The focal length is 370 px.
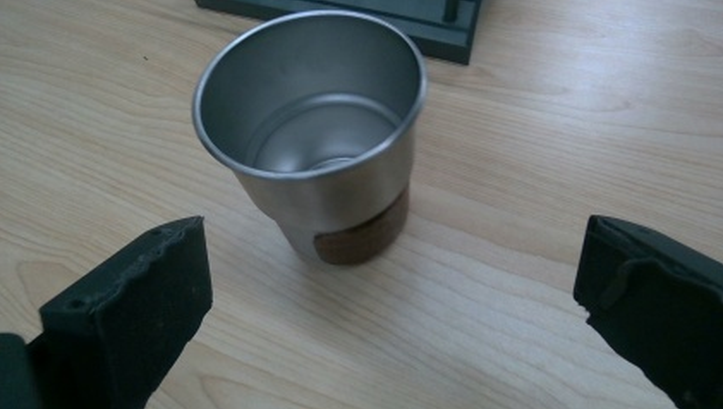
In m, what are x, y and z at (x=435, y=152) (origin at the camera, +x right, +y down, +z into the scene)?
(0.041, -0.029, 0.209)

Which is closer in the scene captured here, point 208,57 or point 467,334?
point 467,334

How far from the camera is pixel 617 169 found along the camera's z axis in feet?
0.628

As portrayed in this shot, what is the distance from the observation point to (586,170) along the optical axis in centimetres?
19.3

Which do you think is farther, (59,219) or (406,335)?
(59,219)

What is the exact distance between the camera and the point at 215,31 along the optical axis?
289 mm

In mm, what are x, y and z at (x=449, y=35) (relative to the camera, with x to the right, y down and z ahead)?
(55, -107, 235)

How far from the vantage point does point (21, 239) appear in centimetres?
20.9

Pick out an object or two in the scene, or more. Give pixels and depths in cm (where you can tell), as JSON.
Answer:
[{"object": "empty steel cup", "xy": [318, 145], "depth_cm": 18.0}, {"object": "dark wire basket", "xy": [400, 19]}]

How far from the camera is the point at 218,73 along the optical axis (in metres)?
0.136

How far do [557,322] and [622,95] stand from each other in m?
0.145

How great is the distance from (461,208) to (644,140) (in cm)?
10.8

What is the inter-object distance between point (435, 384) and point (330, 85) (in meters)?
0.134

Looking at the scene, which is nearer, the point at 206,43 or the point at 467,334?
the point at 467,334

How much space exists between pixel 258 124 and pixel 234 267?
7.2cm

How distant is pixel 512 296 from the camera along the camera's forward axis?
0.541 feet

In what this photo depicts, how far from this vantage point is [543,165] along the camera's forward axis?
19.7 centimetres

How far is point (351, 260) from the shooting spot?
0.170 meters
